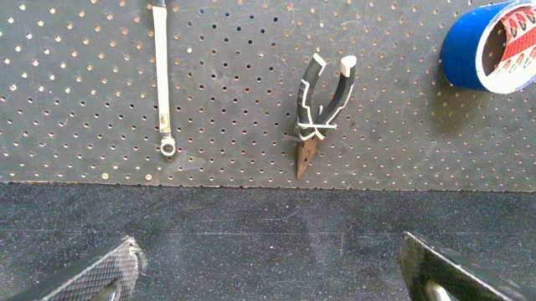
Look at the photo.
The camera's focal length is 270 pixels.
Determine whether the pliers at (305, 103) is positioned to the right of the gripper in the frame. Yes.
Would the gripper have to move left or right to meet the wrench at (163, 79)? Pretty sure it's left.
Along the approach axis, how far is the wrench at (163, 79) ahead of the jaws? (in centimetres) The wrench at (163, 79) is 23.5 centimetres ahead.
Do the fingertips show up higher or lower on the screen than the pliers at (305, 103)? In the picture, the fingertips appear lower than the pliers at (305, 103).
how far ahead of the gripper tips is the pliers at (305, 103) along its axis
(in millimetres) Looks like 218 millimetres.
